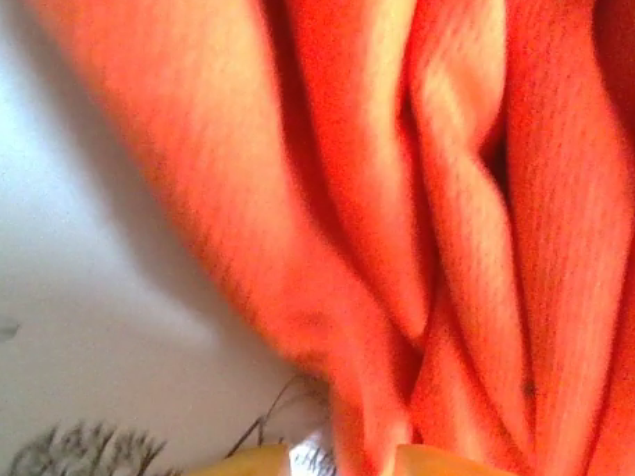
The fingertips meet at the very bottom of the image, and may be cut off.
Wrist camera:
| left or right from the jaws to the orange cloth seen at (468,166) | right |
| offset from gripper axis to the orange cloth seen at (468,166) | right: 1.8 cm, up: 5.1 cm |
